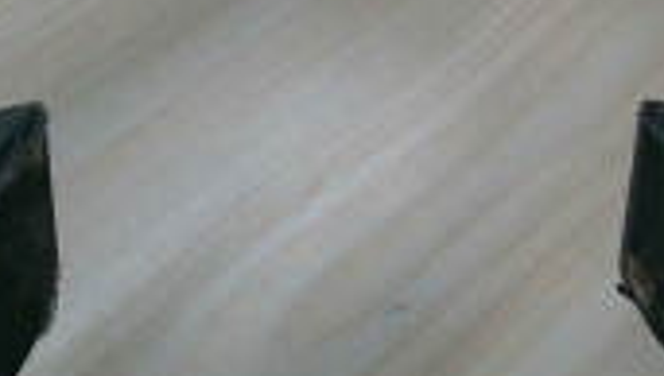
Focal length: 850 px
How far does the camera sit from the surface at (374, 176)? I'd estimate 14.3 cm.
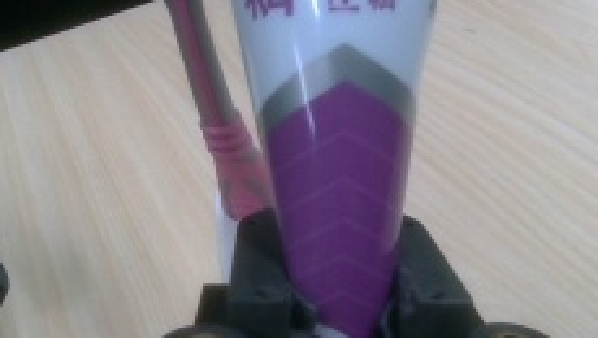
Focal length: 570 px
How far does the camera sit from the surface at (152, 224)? I'd estimate 26.9 cm.
